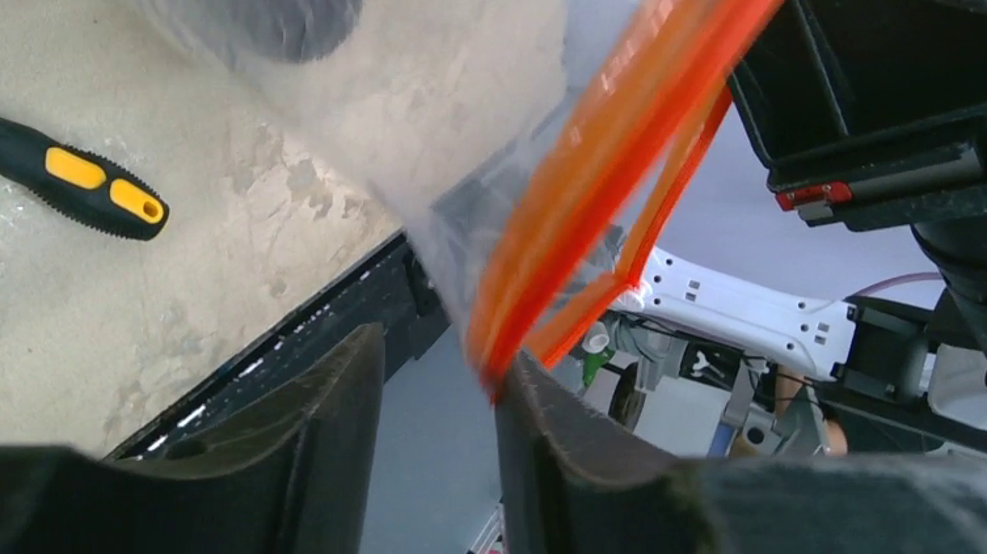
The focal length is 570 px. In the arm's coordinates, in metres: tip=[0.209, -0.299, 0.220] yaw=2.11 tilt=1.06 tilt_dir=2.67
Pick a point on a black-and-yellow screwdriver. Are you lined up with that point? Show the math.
Black-and-yellow screwdriver: pixel (75, 180)
Going straight down, the gripper lands at: (91, 213)
Gap right in the picture ≈ -0.004 m
Gap up in the picture ≈ 0.015 m
Picture right, in the arm's axes = (cos(yaw), sin(yaw)) = (cos(2.11), sin(2.11)) = (-0.513, 0.858)
Picture up, in the arm's axes = (-sin(yaw), cos(yaw)) = (-0.858, -0.513)
Move = gap right * picture right + gap up * picture up = -0.004 * (-0.513, 0.858) + 0.015 * (-0.858, -0.513) = (-0.011, -0.011) m
New position = tip + move = (0.209, -0.299) + (-0.011, -0.011) = (0.198, -0.310) m
Length of the move = sqrt((-0.011)^2 + (-0.011)^2) = 0.016 m
Lined up (within 0.02 m)? 0.016 < 0.02, so yes
